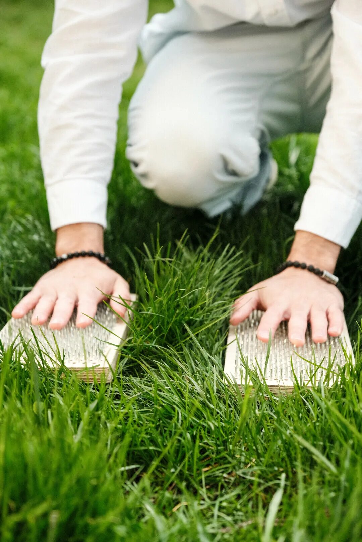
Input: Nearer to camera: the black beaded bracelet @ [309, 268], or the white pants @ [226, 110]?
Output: The black beaded bracelet
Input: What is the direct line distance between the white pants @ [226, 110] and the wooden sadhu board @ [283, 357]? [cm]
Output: About 39.2 cm
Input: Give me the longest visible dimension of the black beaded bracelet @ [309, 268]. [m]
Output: About 0.070 m
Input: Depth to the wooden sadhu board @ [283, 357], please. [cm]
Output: About 90.0 cm
